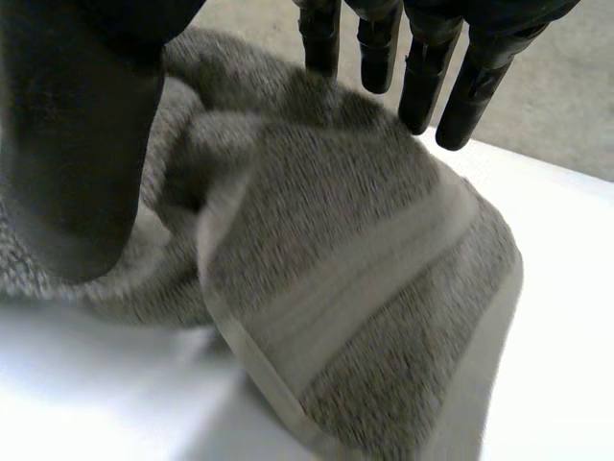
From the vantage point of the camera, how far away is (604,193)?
21.60 inches

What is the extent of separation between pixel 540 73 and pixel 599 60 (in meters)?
0.08

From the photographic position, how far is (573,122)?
24.24 inches

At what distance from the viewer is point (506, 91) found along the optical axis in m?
0.64

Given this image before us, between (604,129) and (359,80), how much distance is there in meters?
0.42

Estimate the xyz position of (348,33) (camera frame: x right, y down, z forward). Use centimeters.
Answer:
(8.5, -36.8, 71.4)

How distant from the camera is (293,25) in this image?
0.75 m

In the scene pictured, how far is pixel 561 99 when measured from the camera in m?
0.61

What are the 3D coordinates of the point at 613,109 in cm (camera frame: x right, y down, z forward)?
(48.6, -18.6, 58.8)

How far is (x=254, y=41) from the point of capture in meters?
0.80

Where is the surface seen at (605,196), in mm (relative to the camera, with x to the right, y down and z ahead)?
(431, -44, 534)

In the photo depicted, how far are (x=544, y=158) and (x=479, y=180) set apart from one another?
0.823 feet

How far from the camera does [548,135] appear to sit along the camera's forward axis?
2.092 ft

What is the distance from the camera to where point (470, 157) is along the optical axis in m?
0.58

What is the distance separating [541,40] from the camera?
0.59 m
